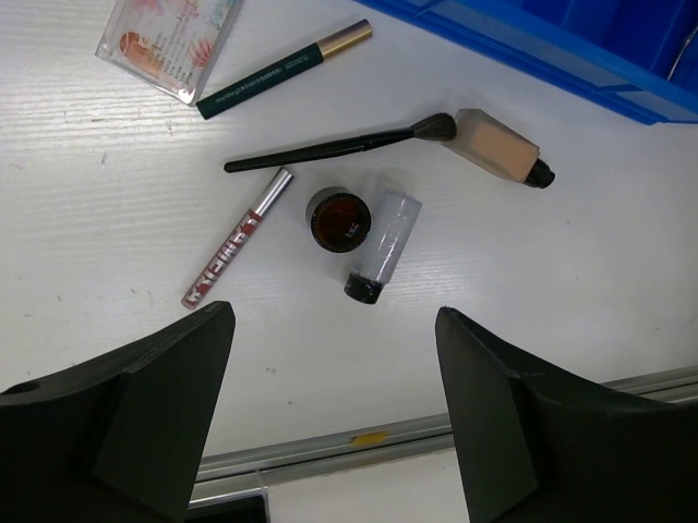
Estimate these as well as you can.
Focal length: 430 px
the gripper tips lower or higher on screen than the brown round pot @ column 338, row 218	lower
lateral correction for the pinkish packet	left
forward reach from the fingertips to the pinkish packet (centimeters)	19.7
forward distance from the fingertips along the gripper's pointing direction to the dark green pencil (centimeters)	20.5
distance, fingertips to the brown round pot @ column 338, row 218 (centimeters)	17.4
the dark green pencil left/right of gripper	left
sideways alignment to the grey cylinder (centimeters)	3.0 right
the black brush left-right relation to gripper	left
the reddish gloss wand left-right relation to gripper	left
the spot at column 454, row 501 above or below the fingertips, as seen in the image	below
